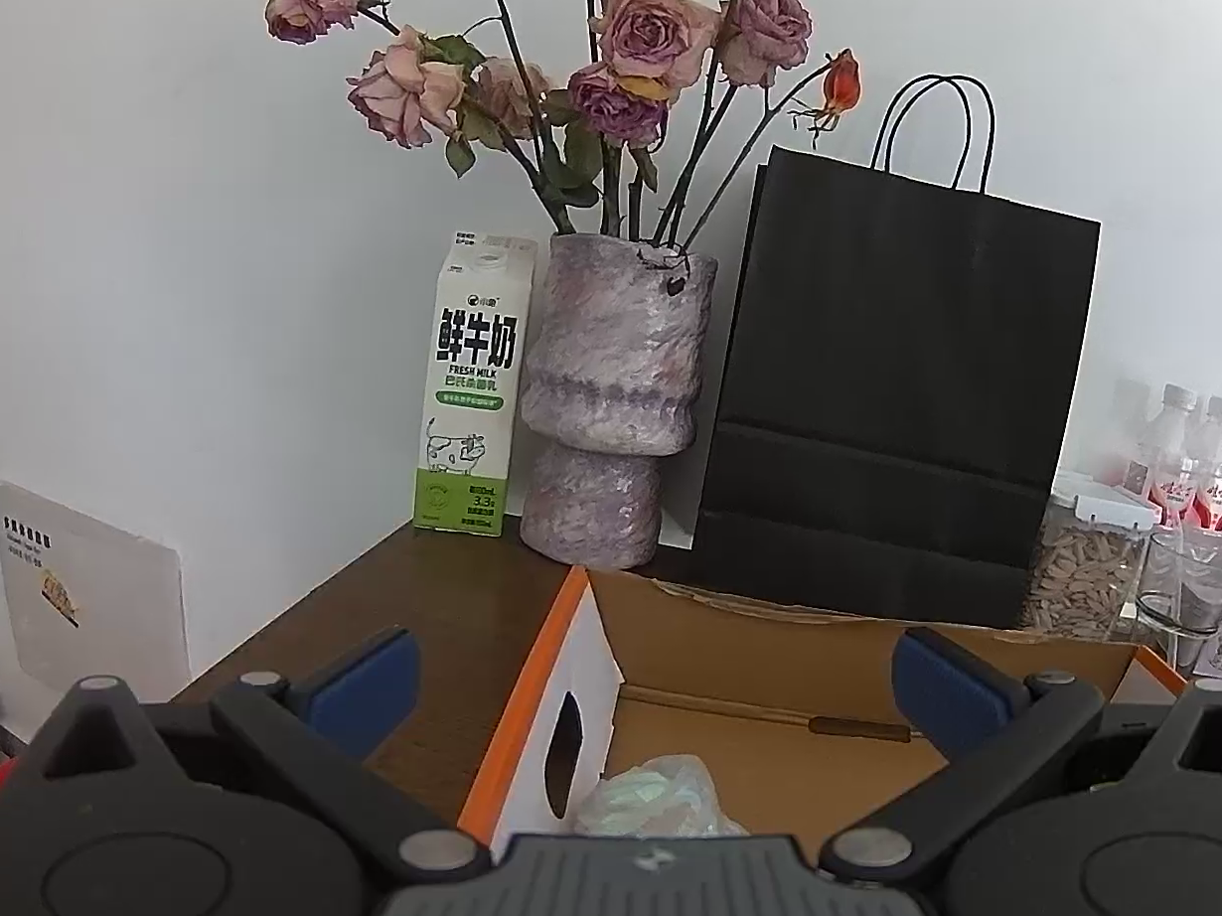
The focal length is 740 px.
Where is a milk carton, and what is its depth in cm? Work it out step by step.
Location: (484, 285)
Opposite edges: (454, 530), (490, 236)
Span in the image = sqrt((490 - 454)**2 + (530 - 236)**2) = 296 px
Physical span ~ 23.6 cm
Distance = focal length * physical span / span in the image = 740 * 23.6 / 296 = 59.0 cm
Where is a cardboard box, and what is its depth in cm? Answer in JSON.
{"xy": [732, 685], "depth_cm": 38.1}
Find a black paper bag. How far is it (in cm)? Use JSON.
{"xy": [909, 321], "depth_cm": 50.4}
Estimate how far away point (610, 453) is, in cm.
54.3
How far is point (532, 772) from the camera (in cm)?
22.8
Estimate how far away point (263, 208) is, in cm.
65.1
